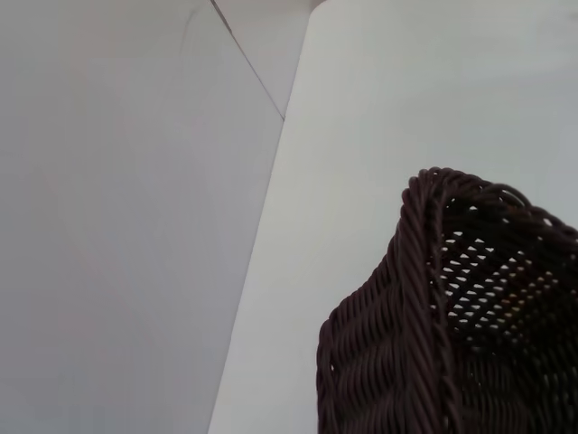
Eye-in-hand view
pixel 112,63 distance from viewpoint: 39.8 cm
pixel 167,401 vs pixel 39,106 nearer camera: Pixel 39,106
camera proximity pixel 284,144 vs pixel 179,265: Pixel 179,265
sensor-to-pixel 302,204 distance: 55.2 cm
